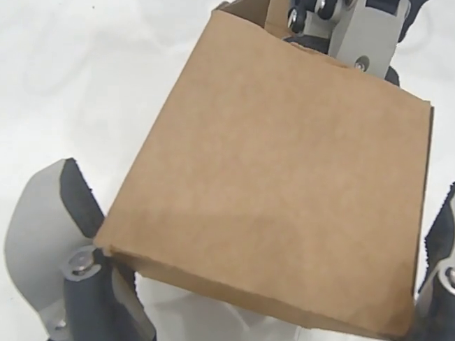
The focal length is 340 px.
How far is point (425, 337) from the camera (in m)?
0.070
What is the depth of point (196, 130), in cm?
9.2
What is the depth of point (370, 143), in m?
0.106
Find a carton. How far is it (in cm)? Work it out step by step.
Location: (283, 122)
Edge pixels: (162, 106), (419, 240)
Apparent size = √((419 - 162)² + (240 - 106)²) = 290 px
Actual size ≈ 8.3 cm
Distance from the camera = focal length × actual size / apparent size = 340 × 8.3 / 290 = 9.7 cm
